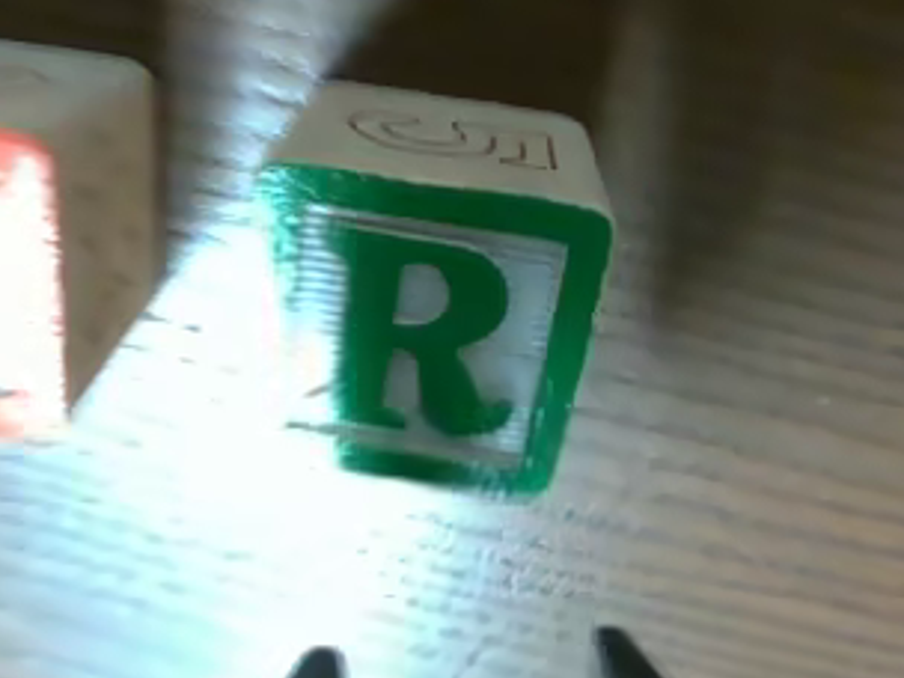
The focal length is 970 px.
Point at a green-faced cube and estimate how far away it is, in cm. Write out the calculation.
Pixel: (435, 194)
Endpoints: (277, 263), (594, 313)
Size in the image = √((594 - 277)² + (313 - 263)²) = 321 px
Physical size ≈ 2.6 cm
Distance from the camera = focal length · physical size / size in the image = 970 · 2.6 / 321 = 7.9 cm
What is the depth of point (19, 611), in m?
0.142
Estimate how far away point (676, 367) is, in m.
0.118
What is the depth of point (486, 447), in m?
0.086
